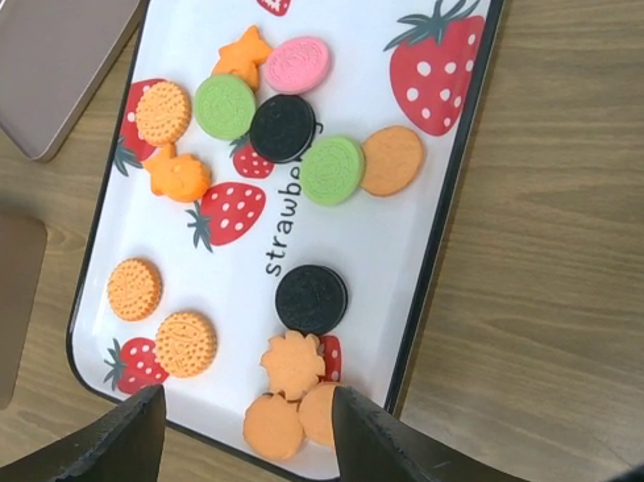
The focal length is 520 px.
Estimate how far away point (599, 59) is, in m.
0.274
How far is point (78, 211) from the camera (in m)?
0.448
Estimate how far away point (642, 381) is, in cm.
25.7
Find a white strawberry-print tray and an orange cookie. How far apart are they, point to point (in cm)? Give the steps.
White strawberry-print tray: at (224, 270), depth: about 37.2 cm
Orange cookie: at (294, 365), depth: about 32.6 cm
Difference in the image plane: about 7.9 cm
Depth difference = 37.2 - 32.6 = 4.6 cm
Distance = sqrt(difference in the image plane^2 + depth difference^2) = sqrt(7.9^2 + 4.6^2) = 9.1 cm
